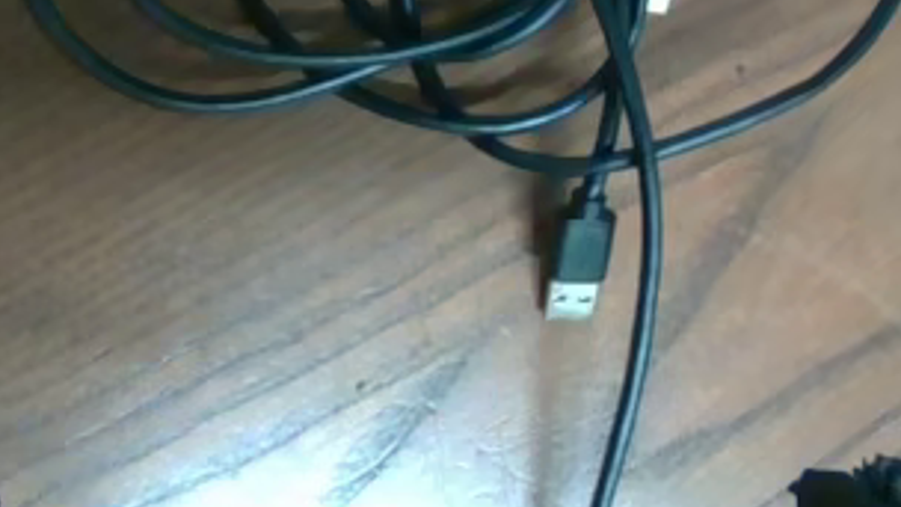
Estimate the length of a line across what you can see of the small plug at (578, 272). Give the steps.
True size ≈ 3.1 cm
Endpoints: (569, 319), (593, 197)
Size in pixels = √((593 − 569)² + (319 − 197)²) = 124 px
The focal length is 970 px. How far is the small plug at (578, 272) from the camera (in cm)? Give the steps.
Depth = focal length × true size / size in pixels = 970 × 3.1 / 124 = 24.2 cm
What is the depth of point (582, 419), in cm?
24.0
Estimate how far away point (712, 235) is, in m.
0.250
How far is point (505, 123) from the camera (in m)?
0.235
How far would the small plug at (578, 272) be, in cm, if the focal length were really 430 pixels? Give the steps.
Depth = focal length × true size / size in pixels = 430 × 3.1 / 124 = 10.8 cm
